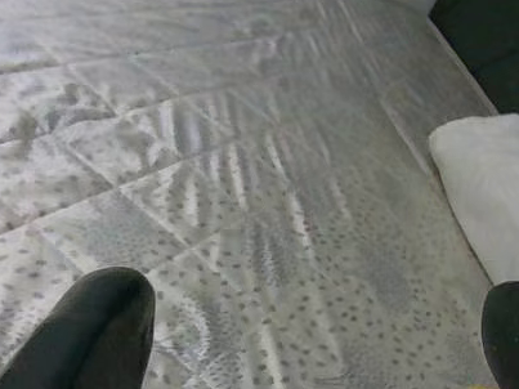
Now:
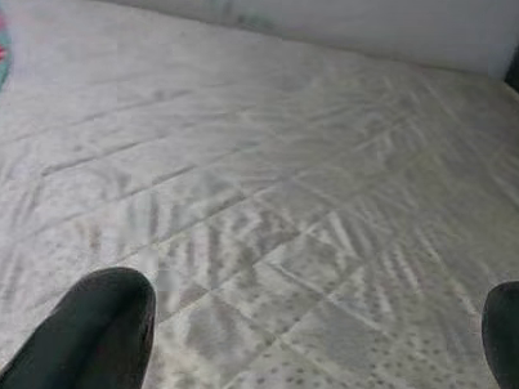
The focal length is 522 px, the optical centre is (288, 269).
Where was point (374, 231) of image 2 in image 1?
[212, 129]
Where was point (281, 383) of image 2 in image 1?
[5, 272]
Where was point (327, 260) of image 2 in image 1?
[134, 148]
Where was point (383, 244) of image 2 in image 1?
[217, 144]
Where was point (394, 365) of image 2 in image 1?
[175, 272]
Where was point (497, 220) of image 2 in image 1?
[369, 146]
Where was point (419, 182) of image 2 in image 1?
[291, 91]
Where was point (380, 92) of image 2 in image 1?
out of view
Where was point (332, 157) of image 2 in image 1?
[193, 47]
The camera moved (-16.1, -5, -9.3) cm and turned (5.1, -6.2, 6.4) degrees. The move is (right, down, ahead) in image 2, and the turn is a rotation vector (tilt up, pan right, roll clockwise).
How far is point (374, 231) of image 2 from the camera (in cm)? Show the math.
Same point in image 1: (212, 129)
Lens distortion: small
With the camera's turn undone = (212, 129) rotated by (-5.1, 6.2, -6.4) degrees = (258, 185)
Disparity in x = 258 - 374 = -116 px
Pixels from centre = 258 - 288 = -30 px
Depth = (focal length * move right - pixels from centre * move ahead) / disparity = (522 * (-16.1) - (-30) * (-9.3)) / (-116) = (-8404.2 - 279) / (-116) = -8683.2 / (-116) = 74.9 cm
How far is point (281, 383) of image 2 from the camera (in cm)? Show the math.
Same point in image 1: (5, 272)
Lens distortion: small
With the camera's turn undone = (5, 272) rotated by (-5.1, 6.2, -6.4) degrees = (77, 344)
Disparity in x = 77 - 281 = -204 px
Pixels from centre = 77 - 288 = -211 px
Depth = (focal length * move right - pixels from centre * move ahead) / disparity = (522 * (-16.1) - (-211) * (-9.3)) / (-204) = (-8404.2 - 1962.3) / (-204) = -10366.5 / (-204) = 50.8 cm
